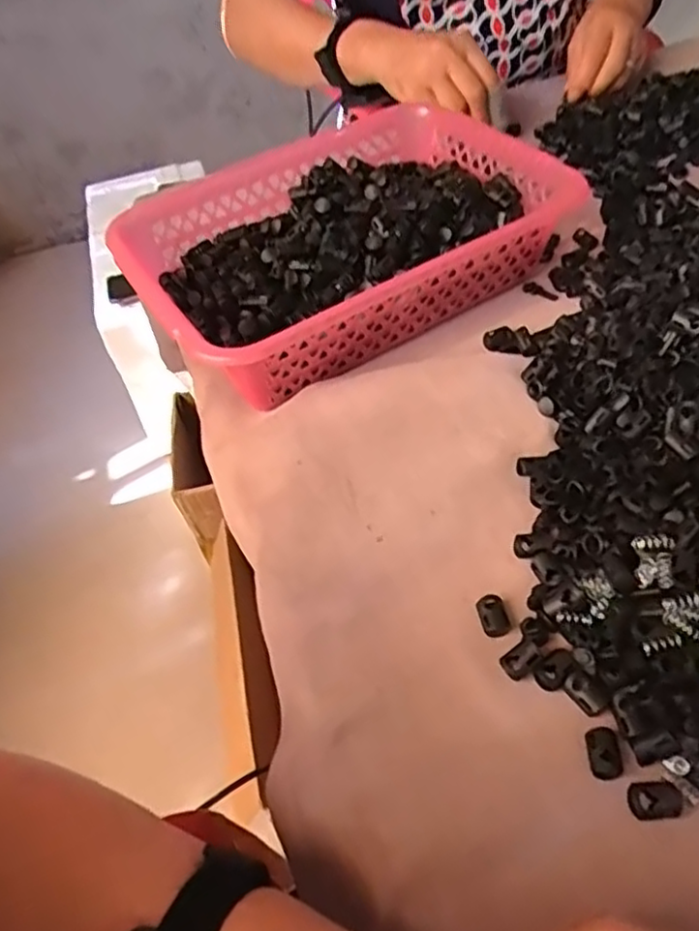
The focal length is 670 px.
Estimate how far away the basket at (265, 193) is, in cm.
50.0
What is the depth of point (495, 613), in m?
0.340
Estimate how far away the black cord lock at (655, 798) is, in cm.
28.2
